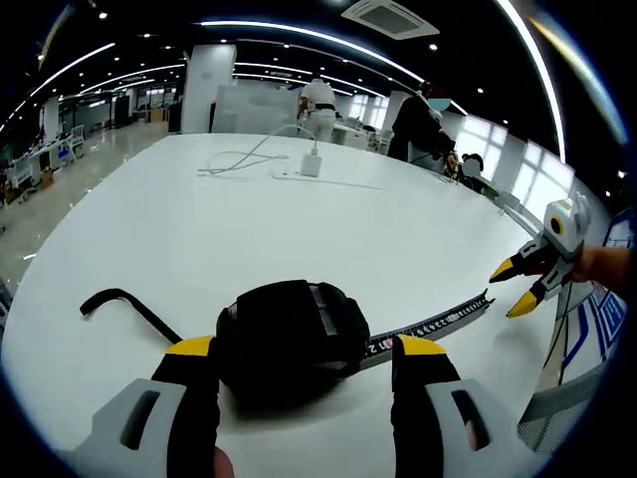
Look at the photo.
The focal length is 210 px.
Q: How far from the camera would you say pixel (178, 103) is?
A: 301.7 cm.
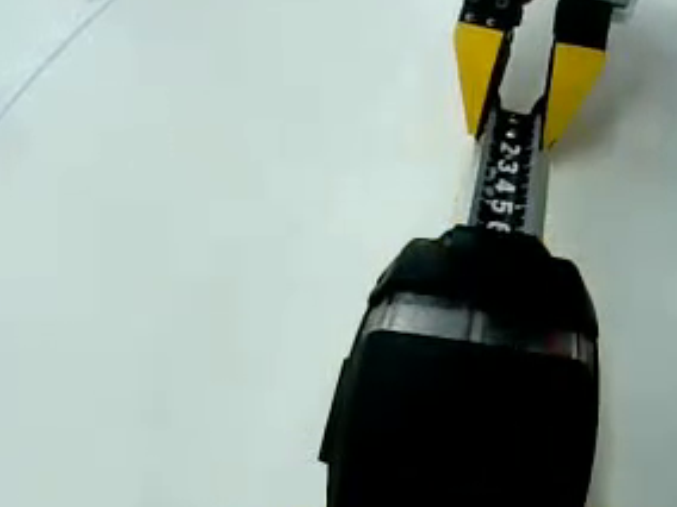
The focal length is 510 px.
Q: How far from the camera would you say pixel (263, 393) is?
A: 17.0 cm.
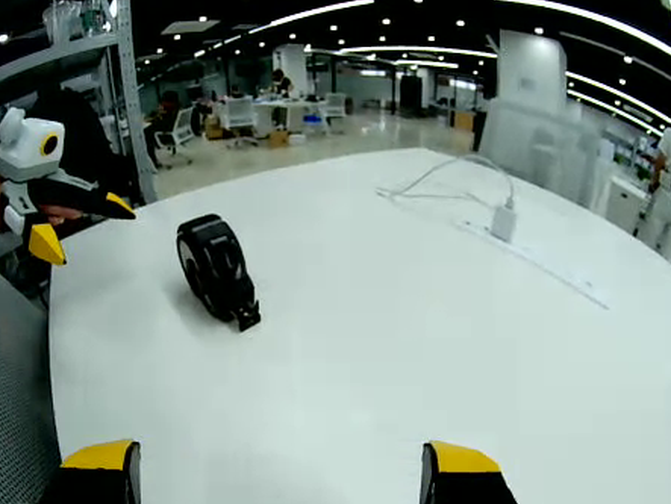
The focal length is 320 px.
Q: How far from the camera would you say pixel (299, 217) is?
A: 46.2 cm.
